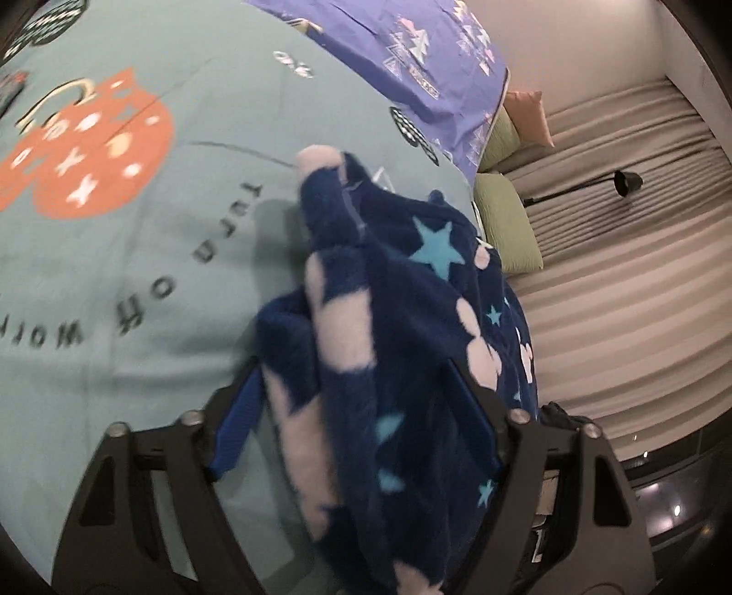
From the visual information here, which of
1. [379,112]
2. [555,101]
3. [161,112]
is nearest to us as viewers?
[161,112]

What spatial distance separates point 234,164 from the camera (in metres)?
0.133

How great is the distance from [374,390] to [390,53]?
0.802 m

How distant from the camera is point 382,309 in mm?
103

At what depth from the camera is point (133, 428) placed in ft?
0.231

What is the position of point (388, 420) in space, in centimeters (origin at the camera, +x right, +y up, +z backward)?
(1.2, -4.7, -9.2)

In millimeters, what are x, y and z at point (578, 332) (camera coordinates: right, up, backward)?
(1107, -218, -1036)

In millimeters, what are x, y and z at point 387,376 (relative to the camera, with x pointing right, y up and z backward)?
(12, -32, -96)

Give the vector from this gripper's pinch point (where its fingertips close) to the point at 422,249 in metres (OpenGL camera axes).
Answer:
(0.046, 0.060, -0.048)

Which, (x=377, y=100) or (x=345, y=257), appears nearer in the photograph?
(x=345, y=257)

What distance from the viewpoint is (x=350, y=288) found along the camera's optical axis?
0.099 m

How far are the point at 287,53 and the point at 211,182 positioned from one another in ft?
0.647

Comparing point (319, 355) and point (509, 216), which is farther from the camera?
point (509, 216)

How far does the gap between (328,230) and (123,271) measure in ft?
0.286

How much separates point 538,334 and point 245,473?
4.872ft

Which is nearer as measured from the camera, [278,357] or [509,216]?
[278,357]

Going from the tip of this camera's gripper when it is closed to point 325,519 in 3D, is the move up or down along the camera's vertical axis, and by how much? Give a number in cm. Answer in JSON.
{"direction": "down", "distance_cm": 6.4}

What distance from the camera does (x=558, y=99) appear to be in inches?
40.90

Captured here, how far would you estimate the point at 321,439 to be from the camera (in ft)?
0.314

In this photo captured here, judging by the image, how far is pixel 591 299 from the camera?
1.010m

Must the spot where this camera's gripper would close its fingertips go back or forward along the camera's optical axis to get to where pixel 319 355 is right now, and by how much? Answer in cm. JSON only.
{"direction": "back", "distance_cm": 3.3}

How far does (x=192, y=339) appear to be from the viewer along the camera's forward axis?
0.318ft

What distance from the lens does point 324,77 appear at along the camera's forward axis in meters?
0.235

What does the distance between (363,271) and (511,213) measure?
1.349 metres

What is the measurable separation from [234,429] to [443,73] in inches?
43.06

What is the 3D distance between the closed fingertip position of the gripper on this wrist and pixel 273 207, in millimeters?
90

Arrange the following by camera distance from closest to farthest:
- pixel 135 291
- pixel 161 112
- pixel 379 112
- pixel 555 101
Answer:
pixel 135 291 < pixel 161 112 < pixel 379 112 < pixel 555 101
